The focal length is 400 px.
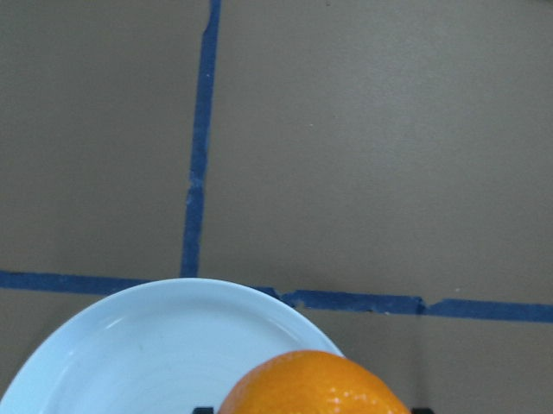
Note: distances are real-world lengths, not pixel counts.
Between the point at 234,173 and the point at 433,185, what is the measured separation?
0.116 m

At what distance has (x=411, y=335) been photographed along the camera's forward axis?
213 mm

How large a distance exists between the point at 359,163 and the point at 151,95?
5.24 inches

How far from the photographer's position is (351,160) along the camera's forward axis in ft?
0.774

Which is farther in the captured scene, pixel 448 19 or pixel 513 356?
pixel 448 19

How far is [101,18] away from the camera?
0.849 feet

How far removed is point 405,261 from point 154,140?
162mm

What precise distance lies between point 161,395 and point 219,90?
0.575 ft

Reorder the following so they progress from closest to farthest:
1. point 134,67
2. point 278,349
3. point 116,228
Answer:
point 278,349 < point 116,228 < point 134,67

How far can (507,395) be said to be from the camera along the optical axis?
0.677 feet

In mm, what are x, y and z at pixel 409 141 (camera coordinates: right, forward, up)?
(79, 238, 38)

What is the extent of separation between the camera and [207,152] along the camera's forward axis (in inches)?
9.34

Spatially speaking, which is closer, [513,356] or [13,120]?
[513,356]

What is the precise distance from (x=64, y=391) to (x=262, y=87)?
19.9cm

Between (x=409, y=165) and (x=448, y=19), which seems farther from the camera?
(x=448, y=19)

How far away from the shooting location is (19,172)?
23.5cm

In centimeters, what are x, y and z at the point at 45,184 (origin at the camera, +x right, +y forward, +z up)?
(-13.6, 23.3, 1.3)

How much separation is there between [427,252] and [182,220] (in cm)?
13.9

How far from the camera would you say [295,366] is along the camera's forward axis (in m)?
0.153

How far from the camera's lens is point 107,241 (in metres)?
0.226

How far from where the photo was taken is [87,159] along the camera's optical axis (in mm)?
237

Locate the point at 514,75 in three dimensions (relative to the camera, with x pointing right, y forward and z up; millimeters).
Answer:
(148, 249, 81)

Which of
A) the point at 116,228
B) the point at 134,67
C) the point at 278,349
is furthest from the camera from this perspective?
the point at 134,67
